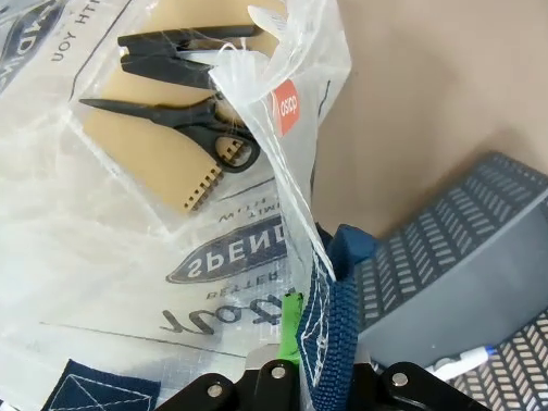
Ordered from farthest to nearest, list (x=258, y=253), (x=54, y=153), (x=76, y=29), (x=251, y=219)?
(x=54, y=153) → (x=76, y=29) → (x=251, y=219) → (x=258, y=253)

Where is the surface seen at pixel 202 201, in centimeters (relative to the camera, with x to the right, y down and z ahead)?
(-6.9, -0.4, 37.6)

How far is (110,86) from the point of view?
353 mm

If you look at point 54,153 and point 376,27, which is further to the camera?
point 54,153

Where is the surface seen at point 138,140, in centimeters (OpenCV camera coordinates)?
(-13.4, -6.6, 37.1)

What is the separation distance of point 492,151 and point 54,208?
0.475 metres

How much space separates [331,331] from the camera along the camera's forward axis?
98 mm

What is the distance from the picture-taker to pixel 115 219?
405 mm

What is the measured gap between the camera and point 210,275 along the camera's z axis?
0.246 m

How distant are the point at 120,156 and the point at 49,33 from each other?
0.158 metres

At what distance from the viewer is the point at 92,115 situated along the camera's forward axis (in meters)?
0.366

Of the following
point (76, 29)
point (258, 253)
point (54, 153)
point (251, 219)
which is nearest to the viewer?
point (258, 253)

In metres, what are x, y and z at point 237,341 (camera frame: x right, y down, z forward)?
(-0.017, 0.064, 0.175)

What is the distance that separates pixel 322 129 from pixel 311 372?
10.92 inches

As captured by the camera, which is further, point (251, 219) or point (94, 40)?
point (94, 40)

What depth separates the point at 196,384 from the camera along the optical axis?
9.6cm

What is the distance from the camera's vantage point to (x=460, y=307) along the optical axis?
1.293 ft

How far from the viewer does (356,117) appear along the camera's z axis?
0.341 metres

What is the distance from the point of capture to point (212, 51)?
1.053 feet

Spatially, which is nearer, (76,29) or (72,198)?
(76,29)

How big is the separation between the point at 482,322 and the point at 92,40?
0.519 meters

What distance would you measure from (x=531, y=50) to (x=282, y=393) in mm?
370

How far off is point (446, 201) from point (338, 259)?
0.257 m
